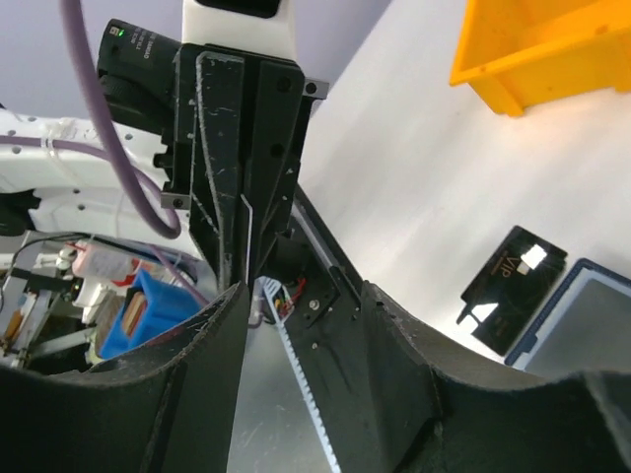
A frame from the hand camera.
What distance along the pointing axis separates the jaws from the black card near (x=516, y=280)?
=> 10.6 cm
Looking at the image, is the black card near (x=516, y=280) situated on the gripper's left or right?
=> right
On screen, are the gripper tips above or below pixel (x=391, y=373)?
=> above
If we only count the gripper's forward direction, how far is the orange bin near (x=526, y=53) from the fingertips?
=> 23.8 cm
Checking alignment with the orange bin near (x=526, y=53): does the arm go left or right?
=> right
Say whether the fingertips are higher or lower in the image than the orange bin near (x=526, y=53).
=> lower
